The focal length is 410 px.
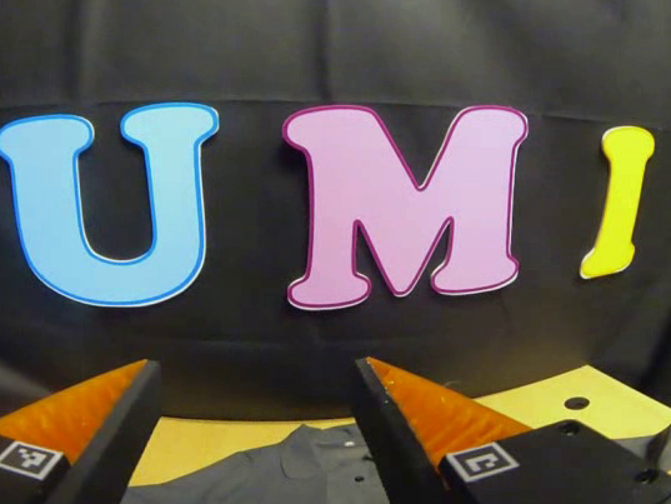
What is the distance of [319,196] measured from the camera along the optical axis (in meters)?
0.50

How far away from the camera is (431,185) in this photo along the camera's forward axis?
0.51 meters

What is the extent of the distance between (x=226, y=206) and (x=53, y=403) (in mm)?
415

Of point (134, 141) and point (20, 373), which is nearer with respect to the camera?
point (134, 141)

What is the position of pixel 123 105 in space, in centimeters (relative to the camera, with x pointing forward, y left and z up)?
(42.4, 26.8, 20.7)

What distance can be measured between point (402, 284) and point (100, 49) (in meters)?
0.55

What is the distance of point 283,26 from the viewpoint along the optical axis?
43.0 cm

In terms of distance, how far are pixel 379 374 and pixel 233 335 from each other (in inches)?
17.86

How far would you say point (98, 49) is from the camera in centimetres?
39.3

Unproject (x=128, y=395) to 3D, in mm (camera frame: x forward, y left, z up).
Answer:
(114, 65, -58)

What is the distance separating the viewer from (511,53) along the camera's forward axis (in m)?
0.47

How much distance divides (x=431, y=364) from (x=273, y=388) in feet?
0.85

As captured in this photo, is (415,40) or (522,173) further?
(522,173)

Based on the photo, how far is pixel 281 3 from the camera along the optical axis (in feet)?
1.38

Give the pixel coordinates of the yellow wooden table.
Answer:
(624, 415)

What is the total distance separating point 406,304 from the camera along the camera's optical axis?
57.3 centimetres

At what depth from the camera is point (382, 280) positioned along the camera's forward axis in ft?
1.82

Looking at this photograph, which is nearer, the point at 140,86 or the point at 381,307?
the point at 140,86
